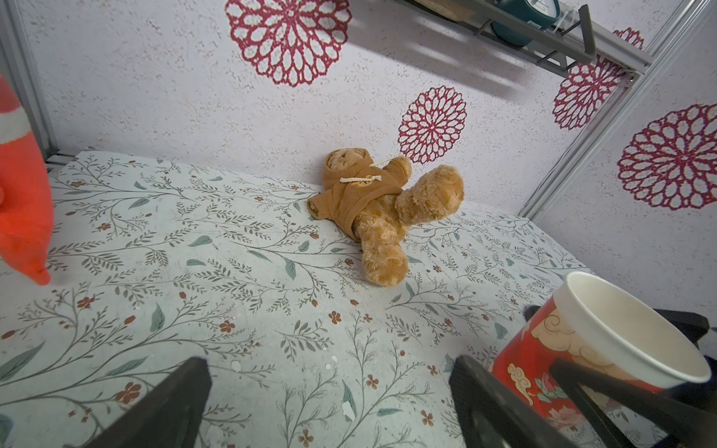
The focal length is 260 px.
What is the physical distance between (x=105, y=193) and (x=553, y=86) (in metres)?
0.92

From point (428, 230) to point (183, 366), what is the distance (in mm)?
523

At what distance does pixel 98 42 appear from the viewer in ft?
1.13

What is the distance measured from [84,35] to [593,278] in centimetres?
67.0

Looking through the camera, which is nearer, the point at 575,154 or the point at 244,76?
the point at 244,76

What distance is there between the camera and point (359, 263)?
41.2 cm

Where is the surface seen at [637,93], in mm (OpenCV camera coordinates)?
(668, -295, 688)

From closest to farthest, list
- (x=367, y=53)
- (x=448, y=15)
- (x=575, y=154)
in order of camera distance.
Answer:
(x=448, y=15) < (x=367, y=53) < (x=575, y=154)

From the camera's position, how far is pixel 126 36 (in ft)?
1.15

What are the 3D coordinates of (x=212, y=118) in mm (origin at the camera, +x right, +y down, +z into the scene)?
(-267, -181, 450)

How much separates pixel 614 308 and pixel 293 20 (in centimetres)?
52.6

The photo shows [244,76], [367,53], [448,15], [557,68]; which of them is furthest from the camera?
[557,68]

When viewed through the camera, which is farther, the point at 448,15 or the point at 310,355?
the point at 448,15

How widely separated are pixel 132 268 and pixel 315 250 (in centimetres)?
22.7

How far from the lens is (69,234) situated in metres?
0.28

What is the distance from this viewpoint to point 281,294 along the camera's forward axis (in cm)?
31.9

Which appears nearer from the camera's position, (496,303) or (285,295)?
(285,295)

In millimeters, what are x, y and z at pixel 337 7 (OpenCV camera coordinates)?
(-37, -335, 425)

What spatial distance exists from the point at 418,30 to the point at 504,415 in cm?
56.8

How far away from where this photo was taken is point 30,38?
12.53 inches

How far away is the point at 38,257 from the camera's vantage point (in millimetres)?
197

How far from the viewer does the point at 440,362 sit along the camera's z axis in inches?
12.73

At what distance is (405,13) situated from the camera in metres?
0.46
